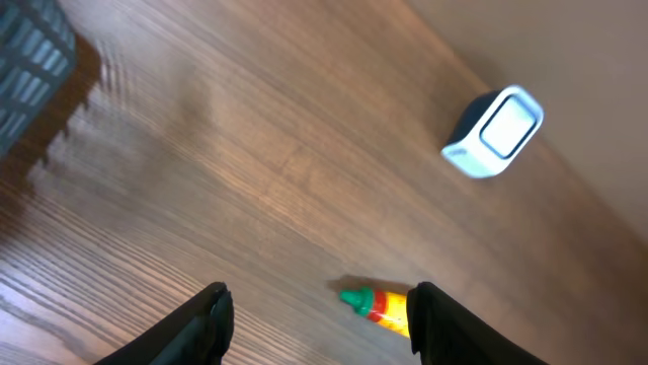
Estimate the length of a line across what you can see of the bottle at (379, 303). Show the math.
Actual span ~ 4.3 cm
Endpoints: (371, 321), (384, 292)
Span in the image = sqrt((384 - 371)**2 + (321 - 292)**2) = 32 px
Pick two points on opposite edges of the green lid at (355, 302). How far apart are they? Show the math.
Actual span ~ 3.8 cm
Endpoints: (345, 302), (373, 302)
Span in the image = 373 - 345 = 28 px
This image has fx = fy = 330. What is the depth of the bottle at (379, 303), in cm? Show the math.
Distance = focal length * actual span / span in the image = 330 * 4.3 / 32 = 44.3 cm
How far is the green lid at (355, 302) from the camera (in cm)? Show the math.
Distance = focal length * actual span / span in the image = 330 * 3.8 / 28 = 44.8 cm
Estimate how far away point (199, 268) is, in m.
0.416
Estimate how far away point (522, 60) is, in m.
0.486
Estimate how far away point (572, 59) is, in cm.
44.0
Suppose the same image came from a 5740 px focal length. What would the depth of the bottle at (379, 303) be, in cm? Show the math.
Distance = focal length * actual span / span in the image = 5740 * 4.3 / 32 = 771.3 cm
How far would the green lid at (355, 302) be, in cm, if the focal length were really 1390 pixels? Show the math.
Distance = focal length * actual span / span in the image = 1390 * 3.8 / 28 = 188.6 cm
